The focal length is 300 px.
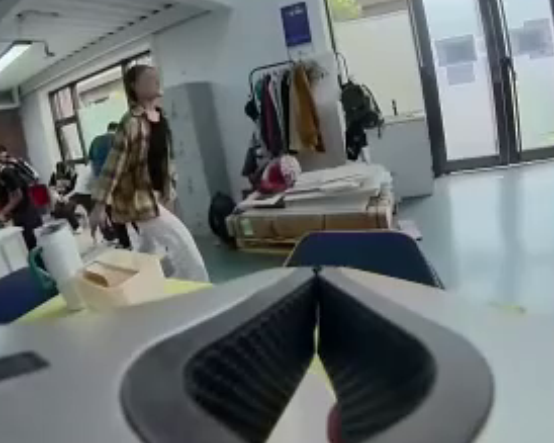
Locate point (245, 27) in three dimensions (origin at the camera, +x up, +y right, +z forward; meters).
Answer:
(2.131, -0.416, 2.961)

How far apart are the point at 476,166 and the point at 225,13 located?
338.2cm

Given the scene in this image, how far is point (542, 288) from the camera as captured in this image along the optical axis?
4.337 feet

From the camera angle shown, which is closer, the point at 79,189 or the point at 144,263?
the point at 144,263

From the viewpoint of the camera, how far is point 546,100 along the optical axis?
2256mm

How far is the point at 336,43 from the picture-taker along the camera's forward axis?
114.26 inches

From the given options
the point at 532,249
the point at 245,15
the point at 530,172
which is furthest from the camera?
the point at 245,15

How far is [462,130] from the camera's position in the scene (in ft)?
9.11

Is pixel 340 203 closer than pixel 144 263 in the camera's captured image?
No

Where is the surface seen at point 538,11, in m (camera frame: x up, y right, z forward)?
(1.952, 2.657, 1.885)

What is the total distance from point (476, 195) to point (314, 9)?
8.100ft

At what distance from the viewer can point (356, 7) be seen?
2.64 meters

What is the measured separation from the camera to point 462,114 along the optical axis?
106.37 inches

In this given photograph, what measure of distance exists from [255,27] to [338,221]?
7.731 ft

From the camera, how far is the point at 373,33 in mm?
2699

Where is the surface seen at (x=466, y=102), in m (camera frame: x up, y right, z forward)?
(1.154, 1.977, 2.629)

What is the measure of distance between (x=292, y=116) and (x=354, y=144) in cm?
65.0

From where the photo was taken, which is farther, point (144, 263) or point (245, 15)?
point (245, 15)

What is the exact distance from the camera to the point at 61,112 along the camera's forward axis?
5.18 metres

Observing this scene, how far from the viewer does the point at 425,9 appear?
2.37 m

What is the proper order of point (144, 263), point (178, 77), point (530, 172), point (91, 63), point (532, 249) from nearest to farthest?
point (144, 263)
point (532, 249)
point (530, 172)
point (178, 77)
point (91, 63)

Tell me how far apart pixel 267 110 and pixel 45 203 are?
177.25 inches

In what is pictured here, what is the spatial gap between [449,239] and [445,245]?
0.08 m
